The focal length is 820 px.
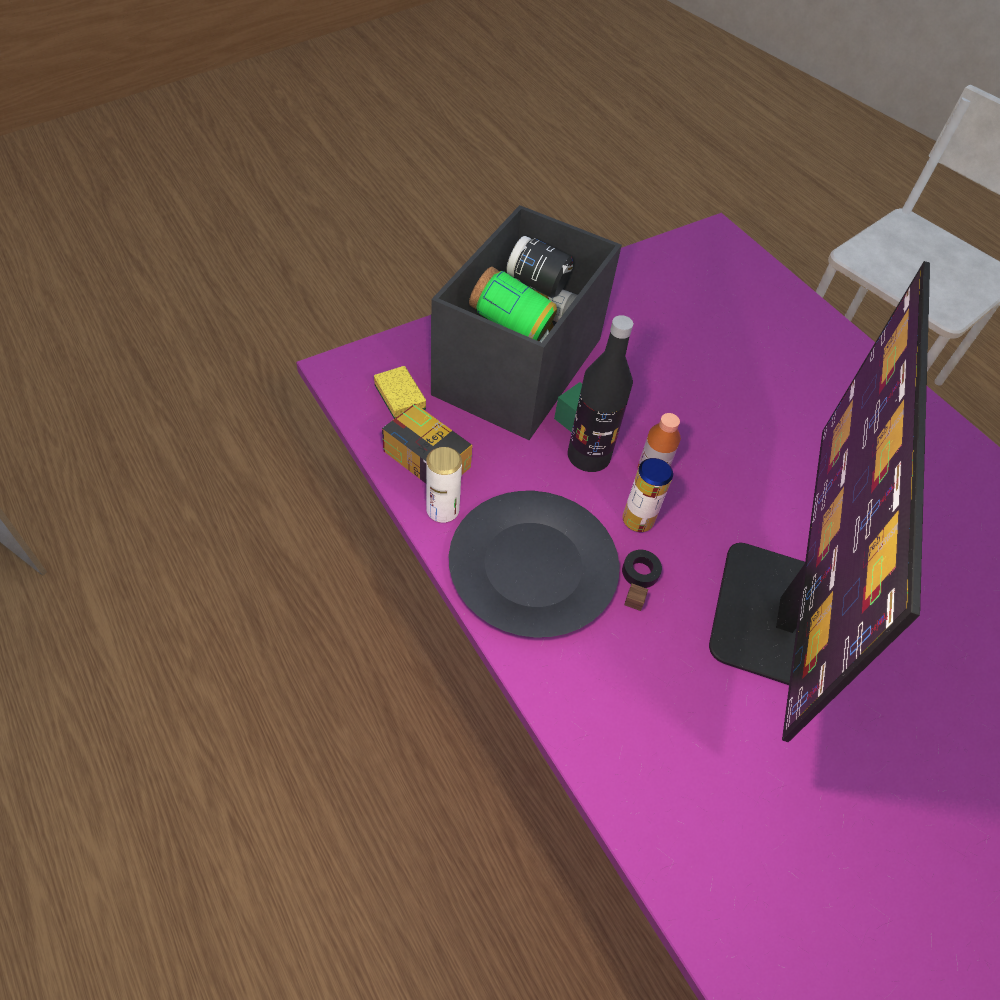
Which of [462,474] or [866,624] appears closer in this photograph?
[866,624]

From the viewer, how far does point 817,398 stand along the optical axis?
153.4 cm

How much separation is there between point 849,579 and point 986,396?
7.499 feet

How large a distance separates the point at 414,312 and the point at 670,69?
214.6cm

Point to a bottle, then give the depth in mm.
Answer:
(602,402), 1253 mm

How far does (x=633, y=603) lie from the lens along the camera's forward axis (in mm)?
1230

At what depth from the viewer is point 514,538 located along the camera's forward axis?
1.297 meters

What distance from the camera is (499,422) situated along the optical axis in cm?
142.8

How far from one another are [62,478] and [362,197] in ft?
5.178

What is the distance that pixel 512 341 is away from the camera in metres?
1.269

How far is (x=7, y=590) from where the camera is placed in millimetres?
2097

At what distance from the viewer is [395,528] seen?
2293 millimetres

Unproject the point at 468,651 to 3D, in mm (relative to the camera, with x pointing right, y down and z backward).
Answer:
(-81, 387, -2090)

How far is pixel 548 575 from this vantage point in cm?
126.1

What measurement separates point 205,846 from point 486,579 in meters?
1.030

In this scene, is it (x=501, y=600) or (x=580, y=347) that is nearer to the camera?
(x=501, y=600)

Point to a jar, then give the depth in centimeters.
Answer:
(512, 304), 129.6 centimeters

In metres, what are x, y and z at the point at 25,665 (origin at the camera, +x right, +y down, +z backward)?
(-1.152, 0.402, -1.985)

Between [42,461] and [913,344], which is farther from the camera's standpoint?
[42,461]
